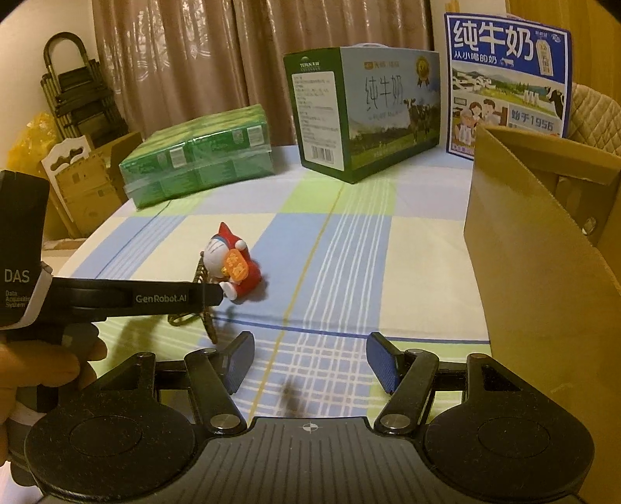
the red figurine @ (227, 261) distance to camera	25.0 centimeters
measured distance the red figurine @ (227, 261) to the cardboard box @ (365, 106)	28.4 centimeters
the red figurine @ (227, 261) real width	6.2 centimeters
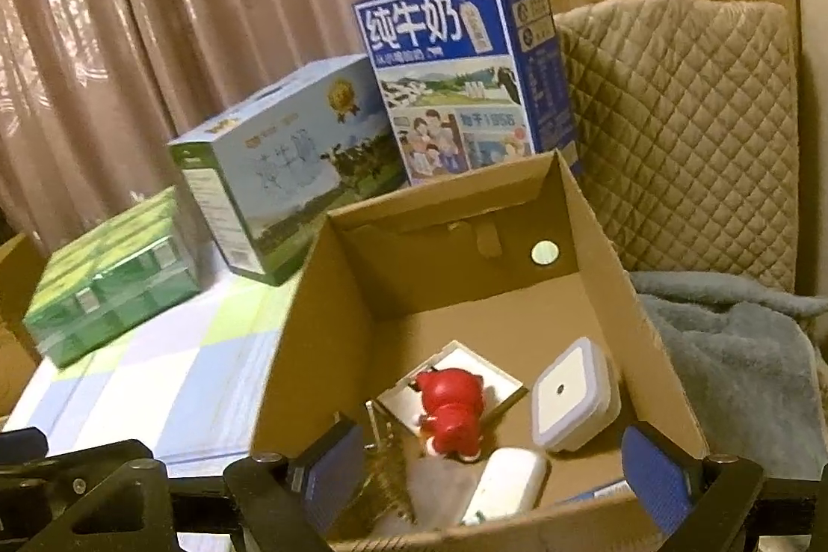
the red figurine @ (450, 395) distance to camera	39.3 centimeters
measured distance the quilted cover @ (683, 95) to the red figurine @ (450, 395)	54.5 centimeters
